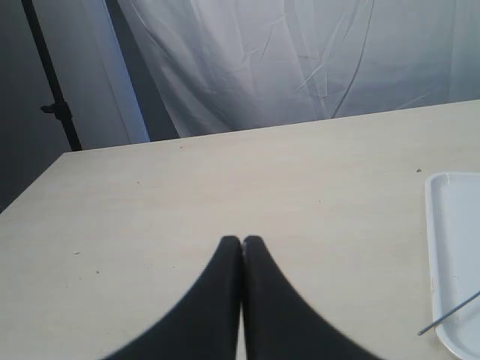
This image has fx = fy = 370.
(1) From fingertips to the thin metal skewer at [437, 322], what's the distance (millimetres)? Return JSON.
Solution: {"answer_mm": 250}
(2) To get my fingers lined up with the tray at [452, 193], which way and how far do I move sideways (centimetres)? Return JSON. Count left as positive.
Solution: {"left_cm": -24.7}
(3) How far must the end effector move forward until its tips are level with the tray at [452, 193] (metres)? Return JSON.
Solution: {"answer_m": 0.293}
